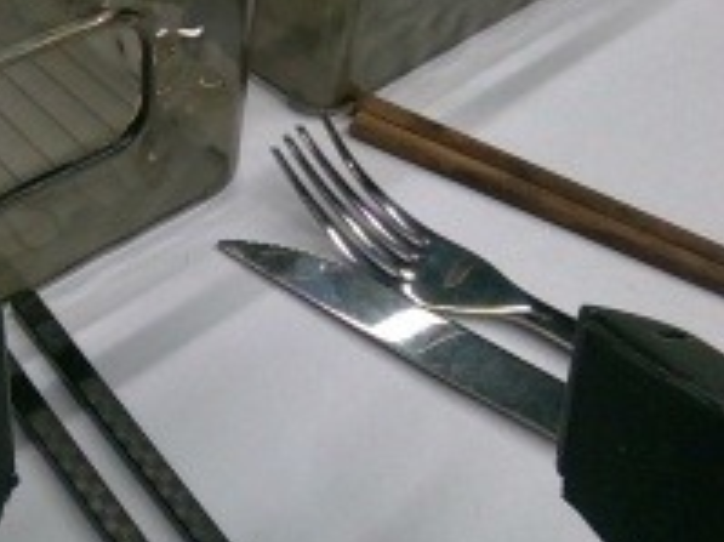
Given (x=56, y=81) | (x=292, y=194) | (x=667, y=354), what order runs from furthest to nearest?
(x=292, y=194) → (x=56, y=81) → (x=667, y=354)

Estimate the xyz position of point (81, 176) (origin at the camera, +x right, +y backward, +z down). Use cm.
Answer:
(-5.8, -15.8, -2.0)

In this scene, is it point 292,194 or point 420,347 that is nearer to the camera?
point 420,347

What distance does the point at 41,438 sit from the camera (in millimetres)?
146

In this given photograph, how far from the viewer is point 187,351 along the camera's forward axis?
0.554 ft

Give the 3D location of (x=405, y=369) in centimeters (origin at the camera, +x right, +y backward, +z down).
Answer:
(0.9, -17.8, 2.2)

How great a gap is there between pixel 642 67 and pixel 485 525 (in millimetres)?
182

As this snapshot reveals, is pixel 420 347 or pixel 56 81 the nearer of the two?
pixel 56 81

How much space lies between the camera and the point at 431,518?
0.156m

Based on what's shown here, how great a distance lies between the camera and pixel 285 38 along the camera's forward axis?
219 mm

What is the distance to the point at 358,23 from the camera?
213mm

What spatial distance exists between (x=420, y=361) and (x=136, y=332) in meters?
0.063

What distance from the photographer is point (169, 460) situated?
0.494 feet

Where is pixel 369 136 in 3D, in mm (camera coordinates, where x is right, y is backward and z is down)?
(1, -225, -37)

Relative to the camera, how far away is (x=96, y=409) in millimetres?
153

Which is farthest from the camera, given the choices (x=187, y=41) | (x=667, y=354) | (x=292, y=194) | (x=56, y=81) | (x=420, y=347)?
(x=292, y=194)

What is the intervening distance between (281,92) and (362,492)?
126 mm

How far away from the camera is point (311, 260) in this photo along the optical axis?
19.1cm

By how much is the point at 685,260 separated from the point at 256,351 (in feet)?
0.369

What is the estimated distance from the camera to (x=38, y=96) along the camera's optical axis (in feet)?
0.448

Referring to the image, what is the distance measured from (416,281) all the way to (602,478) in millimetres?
103

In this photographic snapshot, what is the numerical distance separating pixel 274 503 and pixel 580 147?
14.7 cm

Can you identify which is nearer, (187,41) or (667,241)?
(187,41)
